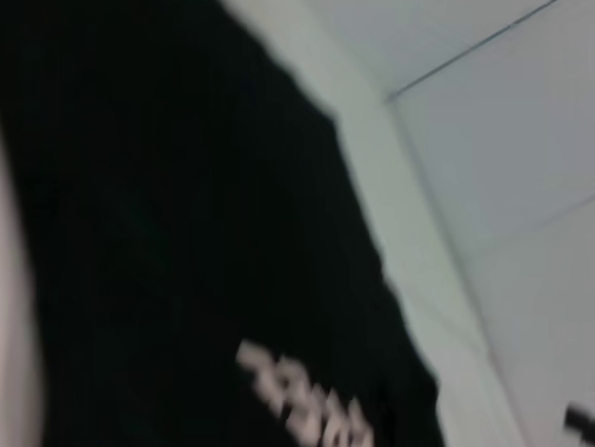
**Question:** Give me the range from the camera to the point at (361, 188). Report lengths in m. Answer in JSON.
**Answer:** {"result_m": 0.867}

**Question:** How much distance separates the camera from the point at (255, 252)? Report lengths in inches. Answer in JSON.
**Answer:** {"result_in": 19.7}

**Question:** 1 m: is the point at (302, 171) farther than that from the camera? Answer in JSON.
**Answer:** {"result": false}

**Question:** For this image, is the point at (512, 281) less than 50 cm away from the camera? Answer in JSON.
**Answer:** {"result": false}

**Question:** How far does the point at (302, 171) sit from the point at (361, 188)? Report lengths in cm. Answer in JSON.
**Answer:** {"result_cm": 20.0}

